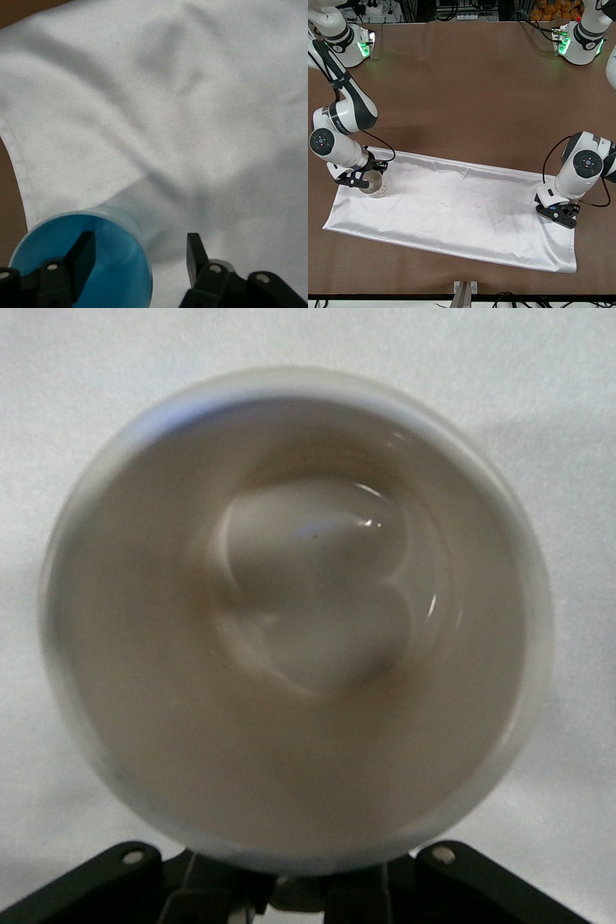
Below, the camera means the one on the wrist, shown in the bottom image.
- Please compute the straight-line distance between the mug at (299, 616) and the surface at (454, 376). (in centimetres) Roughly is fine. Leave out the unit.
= 9
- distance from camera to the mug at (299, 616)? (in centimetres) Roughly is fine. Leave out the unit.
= 17
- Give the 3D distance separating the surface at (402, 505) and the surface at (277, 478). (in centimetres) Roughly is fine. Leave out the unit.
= 4
